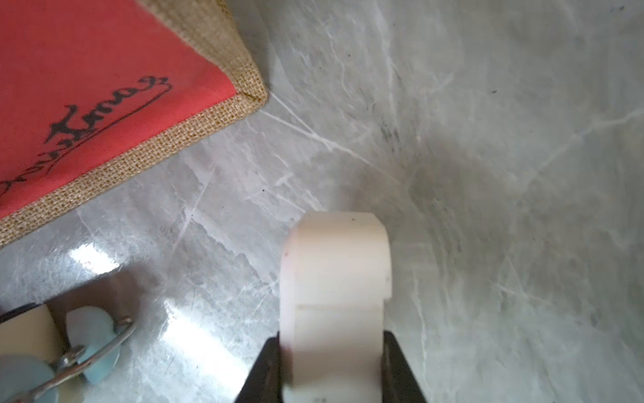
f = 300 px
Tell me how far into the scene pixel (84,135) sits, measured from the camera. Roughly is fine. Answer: 0.13 m.
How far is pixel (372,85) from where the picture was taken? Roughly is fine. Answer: 0.16 m.
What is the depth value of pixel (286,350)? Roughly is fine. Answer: 0.08 m.
